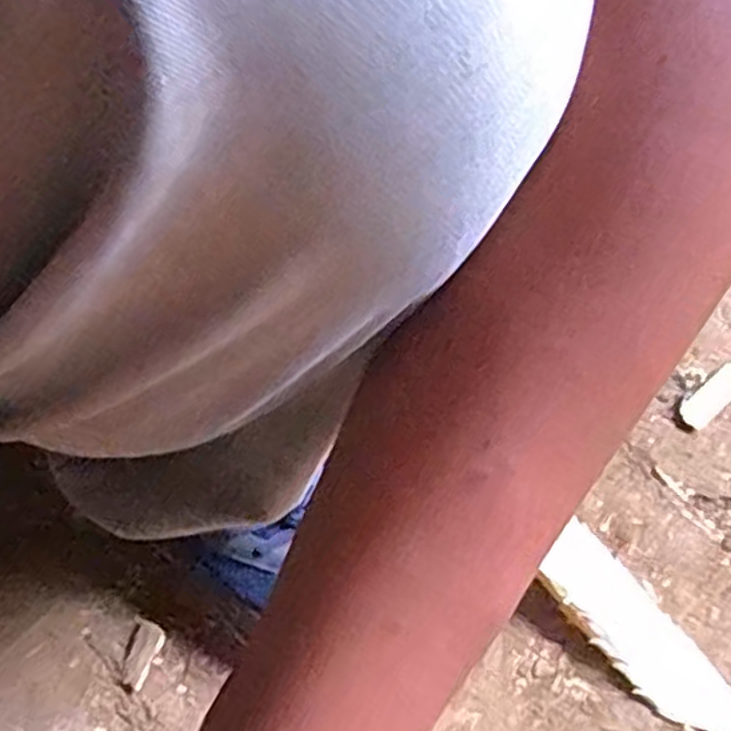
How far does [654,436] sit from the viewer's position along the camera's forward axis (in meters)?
0.541

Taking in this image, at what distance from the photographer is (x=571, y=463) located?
0.555ft

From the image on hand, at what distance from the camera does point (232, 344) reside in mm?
134

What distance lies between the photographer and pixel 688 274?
0.153m

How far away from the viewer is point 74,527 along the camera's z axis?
20.83 inches

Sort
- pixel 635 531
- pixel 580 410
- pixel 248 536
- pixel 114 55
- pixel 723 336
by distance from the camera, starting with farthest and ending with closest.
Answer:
pixel 723 336, pixel 635 531, pixel 248 536, pixel 580 410, pixel 114 55

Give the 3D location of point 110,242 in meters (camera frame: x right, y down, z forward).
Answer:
(-0.030, -0.015, 0.098)

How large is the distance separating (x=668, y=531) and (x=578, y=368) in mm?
397

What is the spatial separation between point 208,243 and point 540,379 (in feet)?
0.258

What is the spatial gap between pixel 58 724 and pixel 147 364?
1.391 feet

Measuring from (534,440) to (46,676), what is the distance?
1.414ft

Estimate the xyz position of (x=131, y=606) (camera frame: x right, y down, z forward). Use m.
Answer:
(-0.137, 0.140, 0.510)

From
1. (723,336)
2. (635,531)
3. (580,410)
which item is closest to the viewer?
(580,410)

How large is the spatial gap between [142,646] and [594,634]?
0.260 metres

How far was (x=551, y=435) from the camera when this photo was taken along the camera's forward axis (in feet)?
0.537

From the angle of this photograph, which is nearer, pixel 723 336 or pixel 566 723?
pixel 566 723

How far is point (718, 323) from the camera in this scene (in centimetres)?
57.4

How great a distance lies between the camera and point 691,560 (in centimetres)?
50.0

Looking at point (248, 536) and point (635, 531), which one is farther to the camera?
point (635, 531)

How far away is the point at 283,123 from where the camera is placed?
0.091 metres

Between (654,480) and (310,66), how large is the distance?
0.496 meters

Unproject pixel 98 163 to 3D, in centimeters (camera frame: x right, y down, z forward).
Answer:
(-2.9, -2.2, 9.0)
